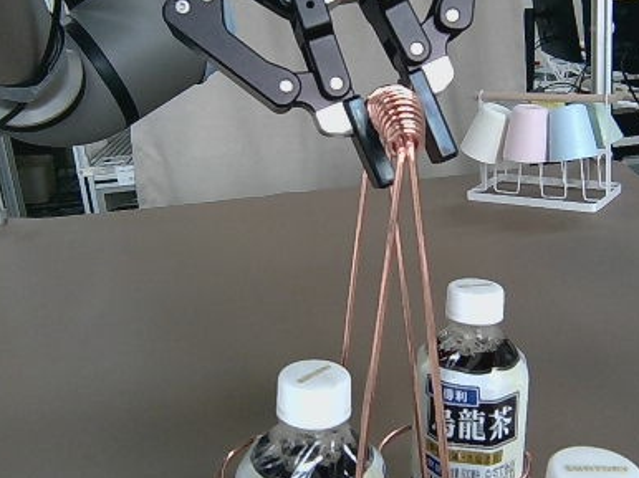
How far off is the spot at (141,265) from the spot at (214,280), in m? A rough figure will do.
That's roughly 0.15 m.
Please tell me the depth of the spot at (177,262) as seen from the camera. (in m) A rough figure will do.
1.16 m, roughly.
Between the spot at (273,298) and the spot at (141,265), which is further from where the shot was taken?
I'd go with the spot at (141,265).
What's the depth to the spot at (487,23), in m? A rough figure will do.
It's roughly 1.96 m from the lens.
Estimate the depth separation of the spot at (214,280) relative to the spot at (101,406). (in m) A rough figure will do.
About 0.30 m.
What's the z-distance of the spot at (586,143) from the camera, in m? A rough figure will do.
1.16 m.
